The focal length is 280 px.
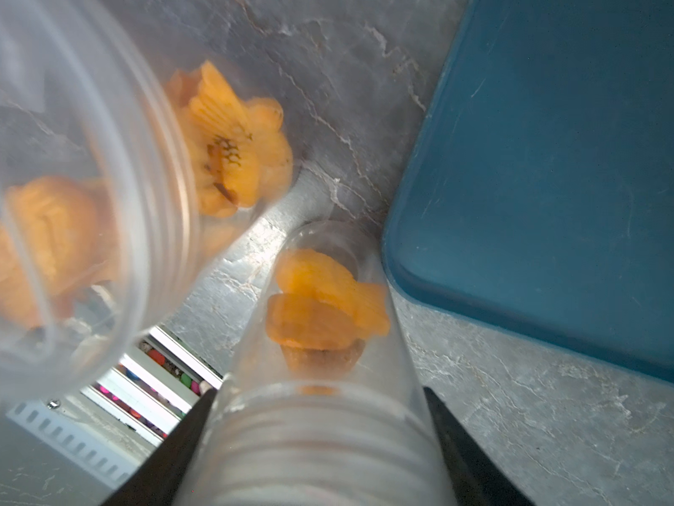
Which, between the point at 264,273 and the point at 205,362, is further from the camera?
the point at 205,362

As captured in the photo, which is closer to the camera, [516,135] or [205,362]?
[516,135]

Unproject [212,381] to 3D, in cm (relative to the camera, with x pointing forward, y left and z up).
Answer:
(21.6, 9.8, -9.4)

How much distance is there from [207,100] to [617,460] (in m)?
0.335

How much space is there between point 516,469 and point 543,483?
0.025 m

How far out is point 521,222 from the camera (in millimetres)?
156

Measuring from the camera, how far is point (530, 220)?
0.156 m

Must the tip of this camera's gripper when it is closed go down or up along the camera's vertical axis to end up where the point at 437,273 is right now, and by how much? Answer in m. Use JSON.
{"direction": "up", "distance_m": 0.038}

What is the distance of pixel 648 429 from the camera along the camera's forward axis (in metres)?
0.213

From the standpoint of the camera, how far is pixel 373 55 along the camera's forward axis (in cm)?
13.0

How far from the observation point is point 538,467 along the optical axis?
0.228 m

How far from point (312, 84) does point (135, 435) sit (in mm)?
280

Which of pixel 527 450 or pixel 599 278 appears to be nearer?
pixel 599 278

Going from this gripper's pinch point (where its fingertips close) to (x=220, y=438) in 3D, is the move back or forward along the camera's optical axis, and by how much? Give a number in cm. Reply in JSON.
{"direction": "back", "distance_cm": 3.5}

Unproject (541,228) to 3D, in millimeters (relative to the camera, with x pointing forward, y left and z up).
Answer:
(157, -106, 12)

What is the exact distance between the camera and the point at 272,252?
0.164m

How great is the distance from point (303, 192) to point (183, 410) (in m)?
0.189

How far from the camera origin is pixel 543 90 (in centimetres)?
13.4

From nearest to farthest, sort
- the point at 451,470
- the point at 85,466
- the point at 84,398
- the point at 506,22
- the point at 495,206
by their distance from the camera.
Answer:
1. the point at 451,470
2. the point at 506,22
3. the point at 495,206
4. the point at 84,398
5. the point at 85,466

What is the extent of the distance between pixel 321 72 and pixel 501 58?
8.0 centimetres

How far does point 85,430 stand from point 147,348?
3.65 inches

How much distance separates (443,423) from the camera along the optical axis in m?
0.077

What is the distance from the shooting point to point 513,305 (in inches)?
6.86

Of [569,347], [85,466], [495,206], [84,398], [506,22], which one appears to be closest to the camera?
[506,22]

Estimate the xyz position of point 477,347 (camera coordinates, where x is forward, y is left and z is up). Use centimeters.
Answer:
(18.8, -8.7, -5.5)

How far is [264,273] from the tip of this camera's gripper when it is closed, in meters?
0.090

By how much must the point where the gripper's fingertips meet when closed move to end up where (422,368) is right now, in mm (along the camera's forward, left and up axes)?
(98, -63, -22)
